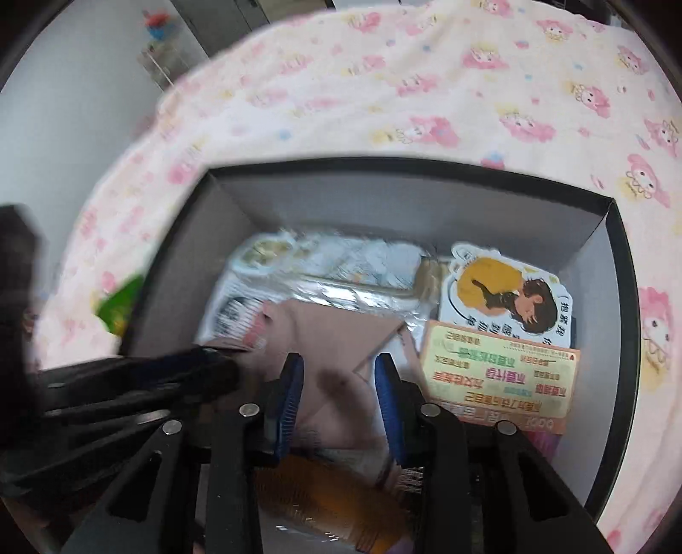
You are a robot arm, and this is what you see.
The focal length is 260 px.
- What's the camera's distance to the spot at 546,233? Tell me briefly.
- Its depth is about 0.119 metres.
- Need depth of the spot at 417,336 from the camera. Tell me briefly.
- I'd say 0.142 metres.
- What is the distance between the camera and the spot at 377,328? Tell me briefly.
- That's 0.145 metres.
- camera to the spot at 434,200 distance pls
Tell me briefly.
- The camera is 0.141 metres from the spot at 434,200.
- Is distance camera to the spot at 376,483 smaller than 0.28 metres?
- Yes.
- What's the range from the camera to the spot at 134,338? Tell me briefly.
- About 0.146 metres from the camera.
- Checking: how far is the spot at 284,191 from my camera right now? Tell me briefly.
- Looks like 0.182 metres.
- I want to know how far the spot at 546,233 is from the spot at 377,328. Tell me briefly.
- Around 0.121 metres, point to point.
